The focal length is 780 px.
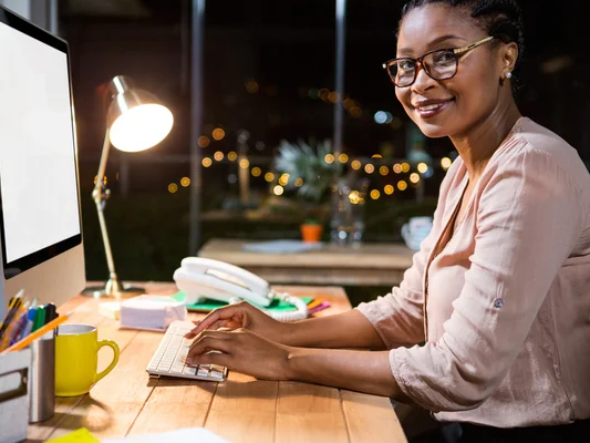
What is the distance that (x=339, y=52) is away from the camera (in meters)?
5.41

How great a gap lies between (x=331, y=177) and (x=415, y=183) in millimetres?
1635

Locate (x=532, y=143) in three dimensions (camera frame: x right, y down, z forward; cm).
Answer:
(38, -13, 125)

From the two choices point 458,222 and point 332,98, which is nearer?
point 458,222

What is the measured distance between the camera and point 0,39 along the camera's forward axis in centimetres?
111

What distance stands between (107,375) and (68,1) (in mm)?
4922

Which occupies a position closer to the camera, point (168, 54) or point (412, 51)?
point (412, 51)

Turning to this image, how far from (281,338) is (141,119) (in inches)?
30.9

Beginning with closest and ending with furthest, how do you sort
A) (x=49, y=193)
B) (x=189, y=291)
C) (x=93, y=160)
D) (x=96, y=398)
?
(x=96, y=398) < (x=49, y=193) < (x=189, y=291) < (x=93, y=160)

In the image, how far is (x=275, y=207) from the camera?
15.5 feet

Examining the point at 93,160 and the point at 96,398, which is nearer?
the point at 96,398

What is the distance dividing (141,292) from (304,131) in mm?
3520

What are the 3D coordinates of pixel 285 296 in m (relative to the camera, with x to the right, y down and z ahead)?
(-0.03, 0.19, 1.95)

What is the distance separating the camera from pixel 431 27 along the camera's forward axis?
1.37 metres

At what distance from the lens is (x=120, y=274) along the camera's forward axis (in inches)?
230

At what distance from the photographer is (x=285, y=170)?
4.31 metres

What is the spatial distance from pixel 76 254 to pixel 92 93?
161 inches

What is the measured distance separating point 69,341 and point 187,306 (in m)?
0.76

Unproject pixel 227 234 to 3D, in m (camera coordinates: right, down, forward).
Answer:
(-0.49, 0.09, 5.65)

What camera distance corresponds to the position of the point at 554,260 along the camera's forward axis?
117 cm

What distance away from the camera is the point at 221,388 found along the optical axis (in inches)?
47.3

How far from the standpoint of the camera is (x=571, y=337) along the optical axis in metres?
1.31

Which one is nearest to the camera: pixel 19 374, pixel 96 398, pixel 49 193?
pixel 19 374
